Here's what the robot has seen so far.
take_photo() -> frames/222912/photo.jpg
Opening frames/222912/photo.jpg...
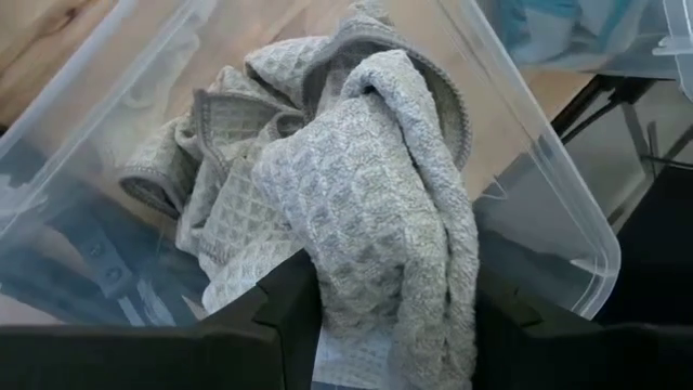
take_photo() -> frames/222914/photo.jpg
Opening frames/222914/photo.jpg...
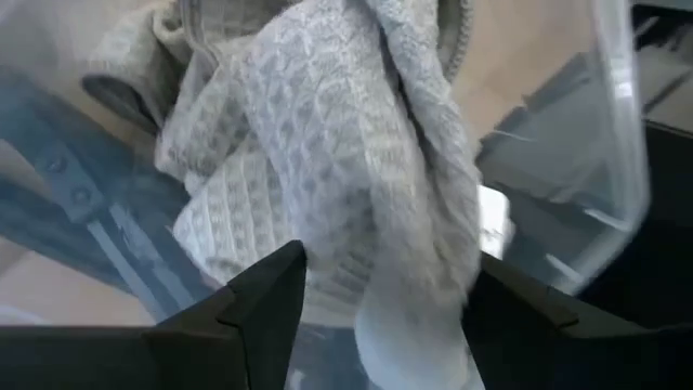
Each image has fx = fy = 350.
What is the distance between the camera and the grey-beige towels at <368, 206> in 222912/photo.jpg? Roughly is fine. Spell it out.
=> Three inches.
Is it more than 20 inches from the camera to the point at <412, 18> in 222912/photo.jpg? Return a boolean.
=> False
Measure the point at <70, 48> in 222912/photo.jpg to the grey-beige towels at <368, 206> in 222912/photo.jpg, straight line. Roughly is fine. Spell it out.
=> Nine inches.
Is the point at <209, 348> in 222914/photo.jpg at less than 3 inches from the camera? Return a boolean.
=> True
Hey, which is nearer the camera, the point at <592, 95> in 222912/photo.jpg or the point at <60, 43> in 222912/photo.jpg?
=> The point at <60, 43> in 222912/photo.jpg.
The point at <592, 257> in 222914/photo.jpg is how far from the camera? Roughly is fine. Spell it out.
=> Eight inches.
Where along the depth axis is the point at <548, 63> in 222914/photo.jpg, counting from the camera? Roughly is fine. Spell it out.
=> Twelve inches.
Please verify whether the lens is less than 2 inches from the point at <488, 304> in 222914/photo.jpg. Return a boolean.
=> False
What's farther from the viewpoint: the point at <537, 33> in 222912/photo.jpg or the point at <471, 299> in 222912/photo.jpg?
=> The point at <537, 33> in 222912/photo.jpg.
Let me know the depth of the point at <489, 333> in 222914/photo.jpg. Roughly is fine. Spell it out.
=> Three inches.
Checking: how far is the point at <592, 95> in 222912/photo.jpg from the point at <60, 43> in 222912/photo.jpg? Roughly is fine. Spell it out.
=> Seventeen inches.
